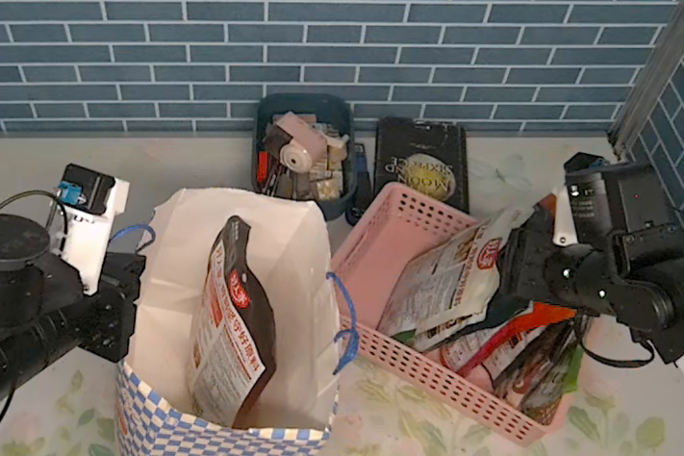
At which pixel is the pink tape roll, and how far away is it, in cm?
(306, 149), 111.7 cm
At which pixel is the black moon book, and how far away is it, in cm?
(394, 140), 122.2 cm
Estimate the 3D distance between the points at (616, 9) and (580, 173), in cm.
64.2
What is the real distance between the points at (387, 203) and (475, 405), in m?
0.319
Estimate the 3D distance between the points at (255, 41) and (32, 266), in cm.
75.8
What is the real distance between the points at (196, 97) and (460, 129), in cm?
46.3
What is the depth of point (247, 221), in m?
0.812
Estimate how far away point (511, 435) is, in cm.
88.0
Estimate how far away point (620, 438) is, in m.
0.902
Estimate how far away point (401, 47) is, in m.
1.137
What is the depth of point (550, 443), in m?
0.897
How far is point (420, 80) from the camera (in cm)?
118.5
